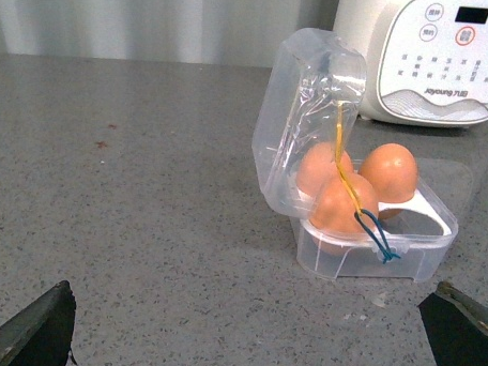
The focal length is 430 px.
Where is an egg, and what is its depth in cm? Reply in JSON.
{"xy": [390, 168], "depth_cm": 29.4}
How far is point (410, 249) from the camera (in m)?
0.255
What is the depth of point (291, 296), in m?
0.254
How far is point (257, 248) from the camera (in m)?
0.293
